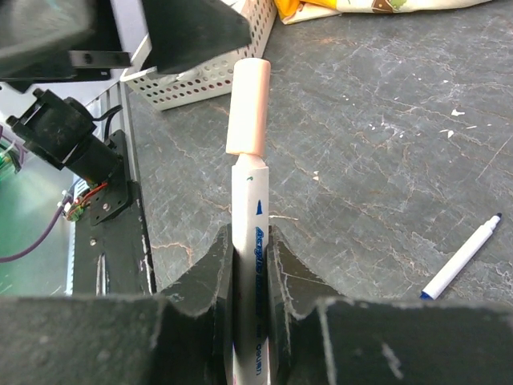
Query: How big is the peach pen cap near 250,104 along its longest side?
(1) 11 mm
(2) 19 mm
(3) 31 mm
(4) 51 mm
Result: 3
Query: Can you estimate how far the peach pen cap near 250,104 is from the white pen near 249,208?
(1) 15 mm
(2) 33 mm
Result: 2
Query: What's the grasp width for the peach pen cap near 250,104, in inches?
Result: 0.5 in
